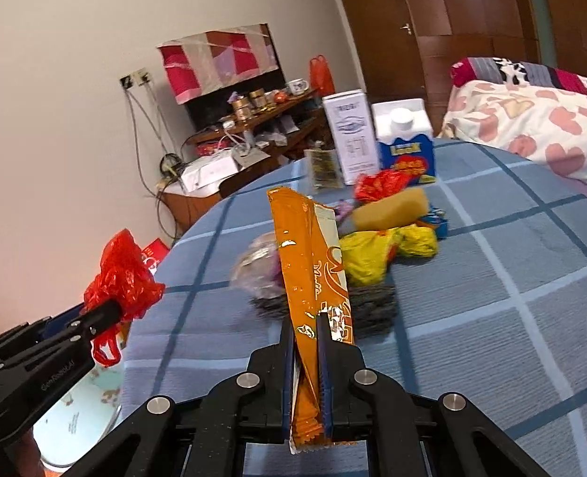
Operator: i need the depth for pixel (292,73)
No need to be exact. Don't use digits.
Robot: Two hundred thirty-five centimetres
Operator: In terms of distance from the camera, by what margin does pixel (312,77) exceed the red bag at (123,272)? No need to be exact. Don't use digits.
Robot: One hundred seventy centimetres
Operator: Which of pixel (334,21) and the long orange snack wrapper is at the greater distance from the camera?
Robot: Pixel (334,21)
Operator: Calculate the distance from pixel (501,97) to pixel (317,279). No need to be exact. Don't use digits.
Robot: One hundred twenty-one centimetres
